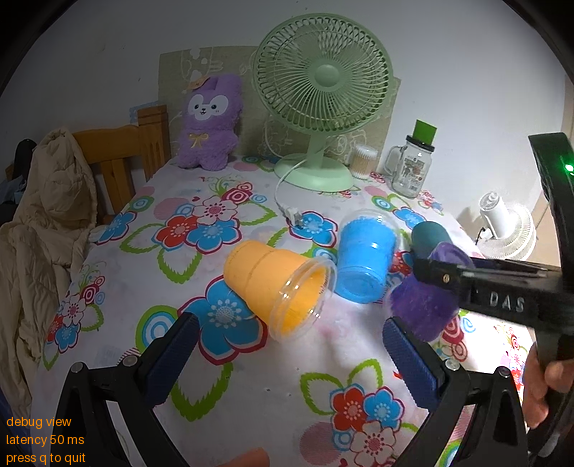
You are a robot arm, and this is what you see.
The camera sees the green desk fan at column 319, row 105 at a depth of 27.3 cm.
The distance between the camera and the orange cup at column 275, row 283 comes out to 15.2 cm.
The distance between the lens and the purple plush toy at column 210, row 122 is 36.7 cm.
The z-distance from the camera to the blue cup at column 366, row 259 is 19.9 cm.
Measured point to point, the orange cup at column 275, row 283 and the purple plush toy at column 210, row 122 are 38.1 cm apart.
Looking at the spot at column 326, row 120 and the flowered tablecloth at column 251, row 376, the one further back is the spot at column 326, row 120.
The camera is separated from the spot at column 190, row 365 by 15.3 cm.
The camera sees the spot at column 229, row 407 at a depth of 13.3 cm.
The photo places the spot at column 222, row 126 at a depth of 38.3 cm.
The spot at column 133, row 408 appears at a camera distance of 4.0 cm.
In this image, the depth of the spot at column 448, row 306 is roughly 13.5 cm.
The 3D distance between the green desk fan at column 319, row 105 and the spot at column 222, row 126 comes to 21.3 cm.
